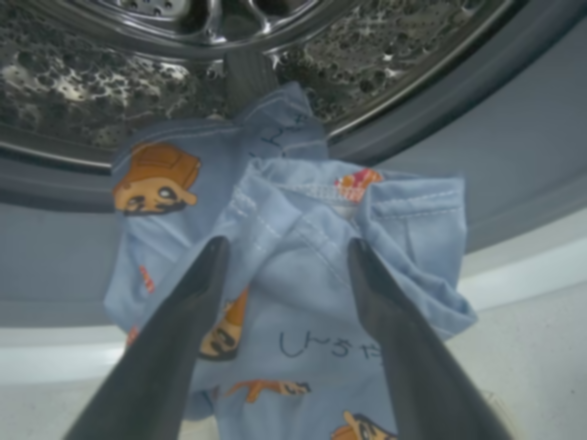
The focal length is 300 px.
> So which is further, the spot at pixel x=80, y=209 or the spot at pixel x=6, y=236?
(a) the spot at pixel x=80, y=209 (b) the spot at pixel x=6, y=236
(a) the spot at pixel x=80, y=209
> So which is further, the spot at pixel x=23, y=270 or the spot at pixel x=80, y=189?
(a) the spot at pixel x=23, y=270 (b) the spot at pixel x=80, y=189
(b) the spot at pixel x=80, y=189
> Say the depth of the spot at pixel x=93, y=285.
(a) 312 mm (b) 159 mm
(b) 159 mm
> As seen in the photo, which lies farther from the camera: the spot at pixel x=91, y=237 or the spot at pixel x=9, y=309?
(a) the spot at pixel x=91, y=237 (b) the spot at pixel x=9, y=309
(a) the spot at pixel x=91, y=237
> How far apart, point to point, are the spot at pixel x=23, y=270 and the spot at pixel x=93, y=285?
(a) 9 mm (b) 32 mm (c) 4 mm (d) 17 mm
(b) 32 mm
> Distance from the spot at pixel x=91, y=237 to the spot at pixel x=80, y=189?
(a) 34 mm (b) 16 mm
(a) 34 mm
